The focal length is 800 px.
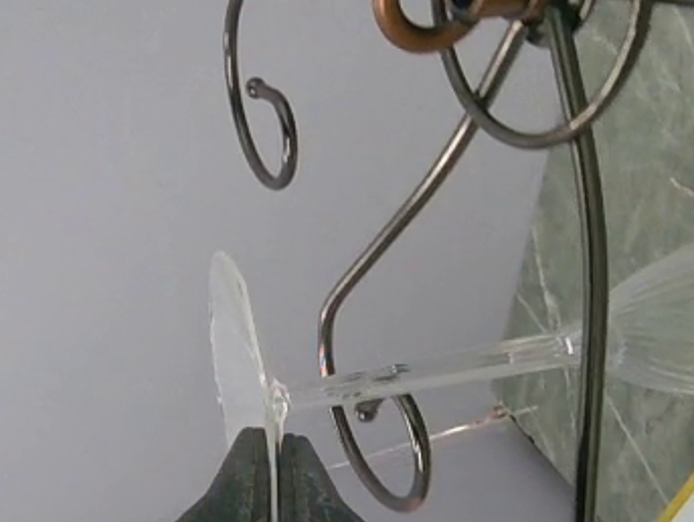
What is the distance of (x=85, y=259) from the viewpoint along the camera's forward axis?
51.1 cm

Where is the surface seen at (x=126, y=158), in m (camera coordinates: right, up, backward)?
(-0.137, 0.063, -0.491)

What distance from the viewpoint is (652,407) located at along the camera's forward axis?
1.888 ft

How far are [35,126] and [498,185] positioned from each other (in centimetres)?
35.0

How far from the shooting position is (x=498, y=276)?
691 millimetres

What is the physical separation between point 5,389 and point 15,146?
0.177 metres

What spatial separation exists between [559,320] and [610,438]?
0.101 meters

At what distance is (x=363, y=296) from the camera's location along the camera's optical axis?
2.087 ft

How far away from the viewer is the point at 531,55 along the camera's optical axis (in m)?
0.588

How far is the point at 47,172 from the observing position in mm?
472

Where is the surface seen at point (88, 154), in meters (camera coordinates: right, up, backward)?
(-0.157, 0.064, -0.478)

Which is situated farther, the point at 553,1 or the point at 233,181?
the point at 233,181

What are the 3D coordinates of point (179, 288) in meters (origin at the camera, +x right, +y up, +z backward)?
(-0.119, -0.020, -0.553)

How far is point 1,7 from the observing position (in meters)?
0.418

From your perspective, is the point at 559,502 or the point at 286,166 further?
the point at 559,502

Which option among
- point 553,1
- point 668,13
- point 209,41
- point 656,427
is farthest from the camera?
point 656,427

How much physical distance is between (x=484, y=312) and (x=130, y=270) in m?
0.324

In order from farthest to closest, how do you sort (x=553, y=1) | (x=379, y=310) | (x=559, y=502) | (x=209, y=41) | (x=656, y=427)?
(x=559, y=502), (x=379, y=310), (x=656, y=427), (x=209, y=41), (x=553, y=1)

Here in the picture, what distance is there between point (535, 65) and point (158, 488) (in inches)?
17.40

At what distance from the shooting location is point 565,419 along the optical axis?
0.670 m

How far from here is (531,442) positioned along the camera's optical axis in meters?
0.772

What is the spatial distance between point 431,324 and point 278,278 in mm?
164

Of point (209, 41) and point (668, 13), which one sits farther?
point (668, 13)
